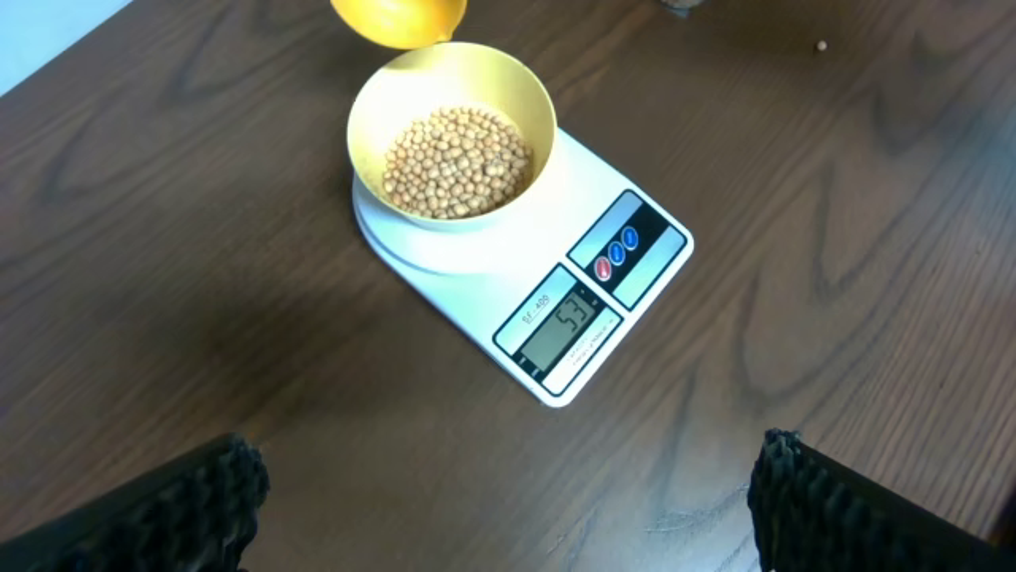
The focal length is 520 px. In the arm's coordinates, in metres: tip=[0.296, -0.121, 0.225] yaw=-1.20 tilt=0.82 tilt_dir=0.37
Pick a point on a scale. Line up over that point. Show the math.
Scale: pixel (545, 283)
Going straight down, the gripper lands at: (510, 478)
Gap right in the picture ≈ 0.022 m
Gap up in the picture ≈ 0.116 m
Picture right, in the arm's axes = (cos(yaw), sin(yaw)) = (cos(-1.20), sin(-1.20)) = (0.362, -0.932)
Picture up, in the arm's axes = (-sin(yaw), cos(yaw)) = (0.932, 0.362)
Move = gap right × picture right + gap up × picture up = 0.022 × (0.362, -0.932) + 0.116 × (0.932, 0.362) = (0.116, 0.021) m
New position = tip + move = (0.296, -0.121) + (0.116, 0.021) = (0.412, -0.100) m
Distance to move = √(0.116² + 0.021²) = 0.118 m
Lined up to begin with (within 0.02 m)? 0.118 ≥ 0.02, so no
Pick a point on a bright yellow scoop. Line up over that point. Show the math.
Bright yellow scoop: pixel (404, 24)
Going straight down, the gripper lands at: (510, 478)
Gap right in the picture ≈ -0.054 m
Gap up in the picture ≈ 0.208 m
Picture right, in the arm's axes = (cos(yaw), sin(yaw)) = (cos(-1.20), sin(-1.20)) = (0.362, -0.932)
Picture up, in the arm's axes = (-sin(yaw), cos(yaw)) = (0.932, 0.362)
Move = gap right × picture right + gap up × picture up = -0.054 × (0.362, -0.932) + 0.208 × (0.932, 0.362) = (0.174, 0.126) m
New position = tip + move = (0.296, -0.121) + (0.174, 0.126) = (0.470, 0.005) m
Distance to move = √(0.174² + 0.126²) = 0.215 m
Lined up to begin with (within 0.02 m)? 0.215 ≥ 0.02, so no
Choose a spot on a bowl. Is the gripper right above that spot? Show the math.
Bowl: pixel (450, 73)
Going straight down, the gripper lands at: (510, 478)
Gap right in the picture ≈ -0.039 m
Gap up in the picture ≈ 0.235 m
Picture right, in the arm's axes = (cos(yaw), sin(yaw)) = (cos(-1.20), sin(-1.20)) = (0.362, -0.932)
Picture up, in the arm's axes = (-sin(yaw), cos(yaw)) = (0.932, 0.362)
Move = gap right × picture right + gap up × picture up = -0.039 × (0.362, -0.932) + 0.235 × (0.932, 0.362) = (0.205, 0.121) m
New position = tip + move = (0.296, -0.121) + (0.205, 0.121) = (0.501, 0.000) m
Distance to move = √(0.205² + 0.121²) = 0.238 m
Lined up (within 0.02 m)? 0.238 ≥ 0.02, so no
